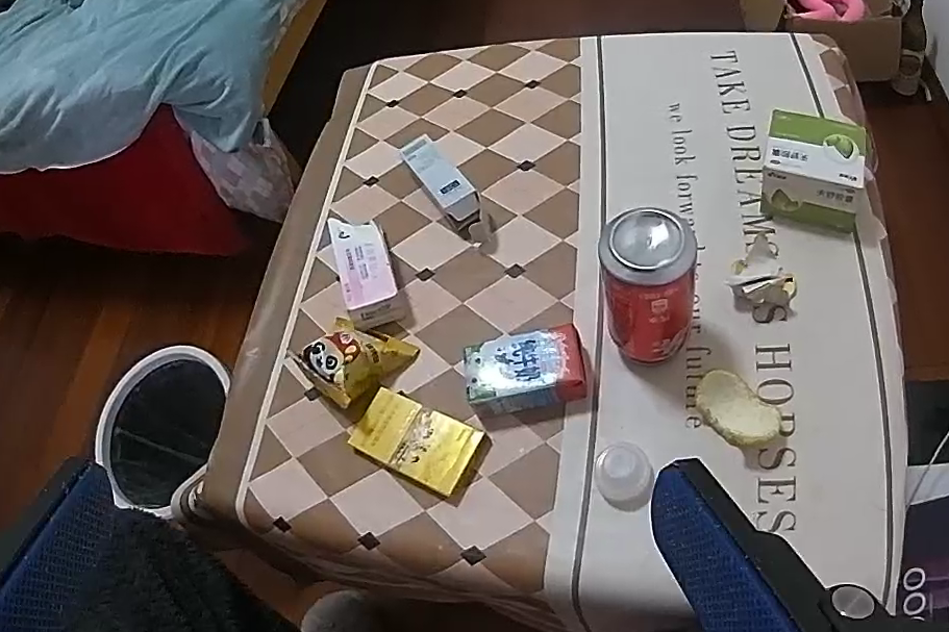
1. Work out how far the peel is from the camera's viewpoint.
The peel sits about 42.6 centimeters away.
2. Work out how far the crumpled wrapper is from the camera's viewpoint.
The crumpled wrapper sits about 44.6 centimeters away.
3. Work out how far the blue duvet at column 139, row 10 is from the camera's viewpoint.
The blue duvet sits about 99.7 centimeters away.
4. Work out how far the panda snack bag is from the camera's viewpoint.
The panda snack bag sits about 53.7 centimeters away.
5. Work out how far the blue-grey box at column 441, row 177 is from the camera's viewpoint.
The blue-grey box at column 441, row 177 sits about 62.4 centimeters away.
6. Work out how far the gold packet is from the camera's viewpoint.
The gold packet sits about 51.8 centimeters away.
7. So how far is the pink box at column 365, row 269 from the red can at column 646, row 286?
Best guess: 27.3 centimeters.
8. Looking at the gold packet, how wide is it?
Somewhere near 6.1 centimeters.
